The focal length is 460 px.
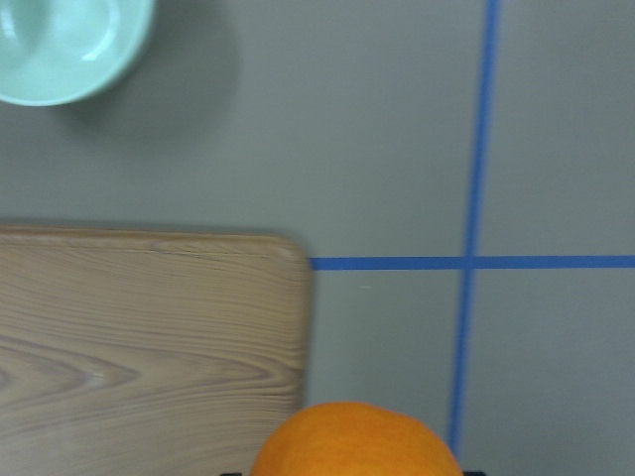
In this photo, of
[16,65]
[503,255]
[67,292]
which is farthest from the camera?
[503,255]

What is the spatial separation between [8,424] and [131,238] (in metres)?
0.172

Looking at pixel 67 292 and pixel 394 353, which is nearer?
pixel 67 292

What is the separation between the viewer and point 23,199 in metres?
0.335

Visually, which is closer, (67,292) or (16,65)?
(16,65)

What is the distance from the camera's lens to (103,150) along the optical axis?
0.336 meters

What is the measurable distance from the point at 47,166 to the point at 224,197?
12.9 cm

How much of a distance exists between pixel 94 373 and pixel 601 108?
0.433m

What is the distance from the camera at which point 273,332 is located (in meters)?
0.360

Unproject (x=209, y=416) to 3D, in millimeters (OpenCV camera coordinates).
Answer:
(-85, 139, 365)

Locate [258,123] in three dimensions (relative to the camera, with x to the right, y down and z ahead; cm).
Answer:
(-4.4, -8.7, 34.0)

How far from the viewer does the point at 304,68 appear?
13.24 inches

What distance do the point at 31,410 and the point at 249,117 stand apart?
27.4 centimetres

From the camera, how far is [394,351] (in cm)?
37.5

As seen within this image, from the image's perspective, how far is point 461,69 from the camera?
0.343 m

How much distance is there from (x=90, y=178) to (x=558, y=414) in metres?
0.422

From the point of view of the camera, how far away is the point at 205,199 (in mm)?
347

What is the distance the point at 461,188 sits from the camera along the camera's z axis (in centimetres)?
35.7

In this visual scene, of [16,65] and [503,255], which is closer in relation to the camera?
[16,65]

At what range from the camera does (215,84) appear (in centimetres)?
33.4

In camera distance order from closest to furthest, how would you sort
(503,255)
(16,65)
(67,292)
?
(16,65), (67,292), (503,255)

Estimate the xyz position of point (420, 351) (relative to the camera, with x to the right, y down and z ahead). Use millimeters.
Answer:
(83, 90, 376)

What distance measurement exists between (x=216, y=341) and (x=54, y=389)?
12.5 cm
